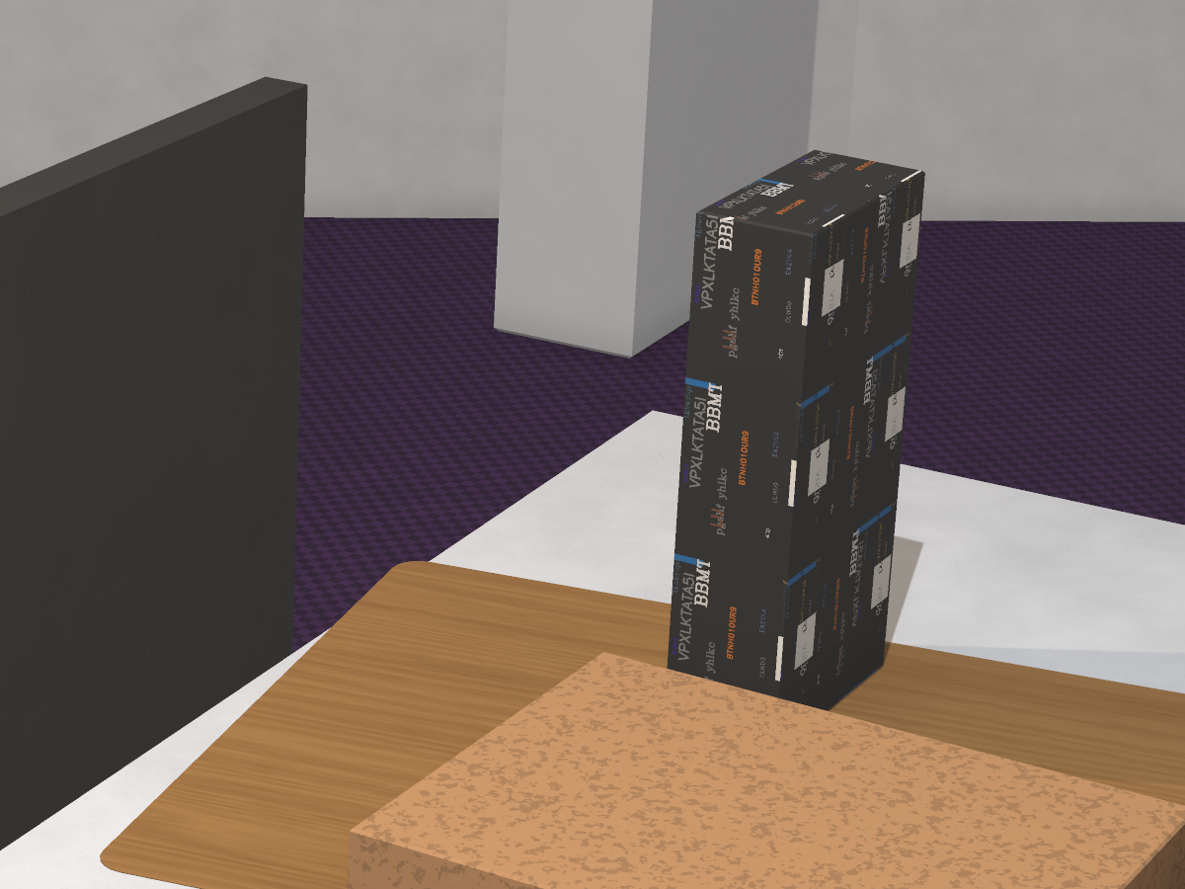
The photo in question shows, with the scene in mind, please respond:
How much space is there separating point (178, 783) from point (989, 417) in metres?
2.54

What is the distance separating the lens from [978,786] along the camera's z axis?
3.609 ft

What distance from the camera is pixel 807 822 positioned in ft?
3.52

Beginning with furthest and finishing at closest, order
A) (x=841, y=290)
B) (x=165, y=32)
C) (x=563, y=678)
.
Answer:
(x=165, y=32)
(x=563, y=678)
(x=841, y=290)

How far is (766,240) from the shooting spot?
1.18 metres

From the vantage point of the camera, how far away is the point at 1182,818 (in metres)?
1.09

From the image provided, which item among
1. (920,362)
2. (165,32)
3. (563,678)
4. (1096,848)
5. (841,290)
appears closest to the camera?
(1096,848)

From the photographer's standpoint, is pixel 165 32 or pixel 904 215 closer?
pixel 904 215

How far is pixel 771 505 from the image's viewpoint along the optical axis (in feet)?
3.96

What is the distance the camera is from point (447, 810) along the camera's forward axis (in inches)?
42.04

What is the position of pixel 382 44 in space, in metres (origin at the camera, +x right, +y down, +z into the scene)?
(-0.224, -0.426, 4.108)

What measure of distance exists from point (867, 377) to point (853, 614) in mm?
84

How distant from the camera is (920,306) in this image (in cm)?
398.6

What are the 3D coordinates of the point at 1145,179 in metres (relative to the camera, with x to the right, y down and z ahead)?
(0.616, -0.295, 4.292)

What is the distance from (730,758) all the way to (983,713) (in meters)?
0.19

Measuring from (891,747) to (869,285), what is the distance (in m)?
0.17

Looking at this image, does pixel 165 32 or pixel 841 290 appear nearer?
pixel 841 290

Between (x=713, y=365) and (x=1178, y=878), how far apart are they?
0.22 meters

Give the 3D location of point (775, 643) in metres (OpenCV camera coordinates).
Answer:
(0.058, 0.063, 1.220)

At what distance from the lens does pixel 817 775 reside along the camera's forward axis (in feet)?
3.61

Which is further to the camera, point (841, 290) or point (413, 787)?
point (841, 290)

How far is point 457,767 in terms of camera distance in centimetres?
109.4

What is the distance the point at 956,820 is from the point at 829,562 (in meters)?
0.18
